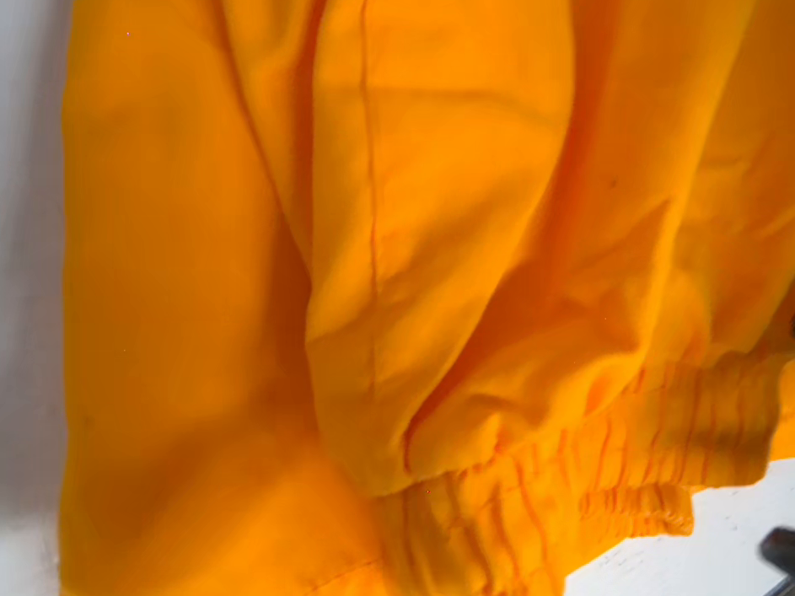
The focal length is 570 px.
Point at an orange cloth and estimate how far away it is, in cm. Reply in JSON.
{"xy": [479, 126], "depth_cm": 12.1}
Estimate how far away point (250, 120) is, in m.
0.124
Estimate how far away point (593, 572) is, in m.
0.233
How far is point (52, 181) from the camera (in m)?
0.131
